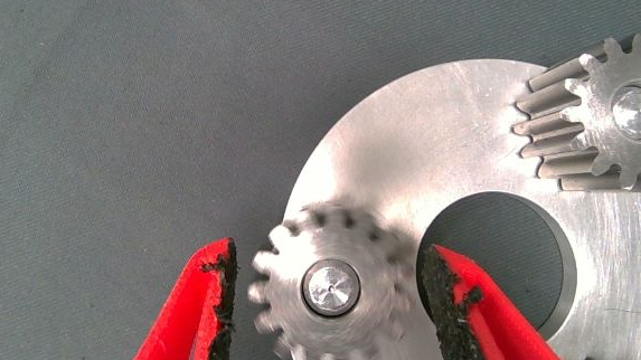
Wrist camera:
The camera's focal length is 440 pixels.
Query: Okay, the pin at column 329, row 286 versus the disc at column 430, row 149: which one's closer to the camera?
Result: the pin
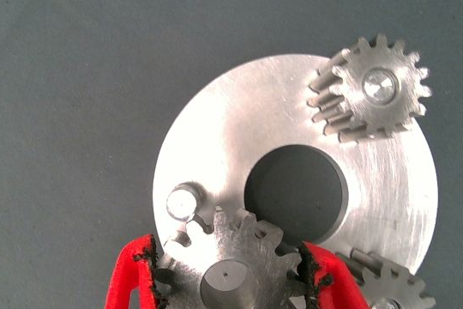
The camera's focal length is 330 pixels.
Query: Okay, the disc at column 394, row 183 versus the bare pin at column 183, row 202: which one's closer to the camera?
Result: the bare pin
